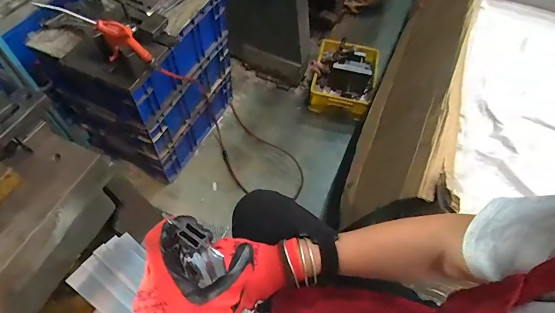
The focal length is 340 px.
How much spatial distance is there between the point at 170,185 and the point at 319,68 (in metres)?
0.740

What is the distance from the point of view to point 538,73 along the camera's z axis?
0.764 m

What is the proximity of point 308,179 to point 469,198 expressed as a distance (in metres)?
0.750

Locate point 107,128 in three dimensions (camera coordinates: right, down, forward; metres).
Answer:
(-0.512, -0.085, 1.011)

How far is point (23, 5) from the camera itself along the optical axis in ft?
4.978

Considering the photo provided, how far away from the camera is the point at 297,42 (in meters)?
1.276

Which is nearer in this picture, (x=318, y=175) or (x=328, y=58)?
(x=318, y=175)

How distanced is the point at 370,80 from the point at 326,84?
17.8cm

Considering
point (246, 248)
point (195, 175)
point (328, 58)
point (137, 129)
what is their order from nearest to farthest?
point (246, 248)
point (137, 129)
point (195, 175)
point (328, 58)

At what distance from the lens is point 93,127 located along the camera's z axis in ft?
3.527

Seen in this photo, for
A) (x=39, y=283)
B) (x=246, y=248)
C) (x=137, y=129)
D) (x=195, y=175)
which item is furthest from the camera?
(x=195, y=175)

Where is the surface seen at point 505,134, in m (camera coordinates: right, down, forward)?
(0.421, -0.040, 0.621)

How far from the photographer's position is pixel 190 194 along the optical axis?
1.186 m

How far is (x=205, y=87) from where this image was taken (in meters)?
1.180

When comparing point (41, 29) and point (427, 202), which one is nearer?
point (427, 202)

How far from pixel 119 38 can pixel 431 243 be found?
2.143 feet

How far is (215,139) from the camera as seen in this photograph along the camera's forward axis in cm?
131.8

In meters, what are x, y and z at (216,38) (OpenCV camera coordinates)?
(-0.198, -0.382, 1.088)

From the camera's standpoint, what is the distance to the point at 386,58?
1352mm

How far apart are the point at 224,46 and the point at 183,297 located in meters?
1.004

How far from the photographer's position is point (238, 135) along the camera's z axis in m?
1.304

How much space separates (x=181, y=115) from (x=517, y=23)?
3.023 ft

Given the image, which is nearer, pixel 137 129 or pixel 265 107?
pixel 137 129
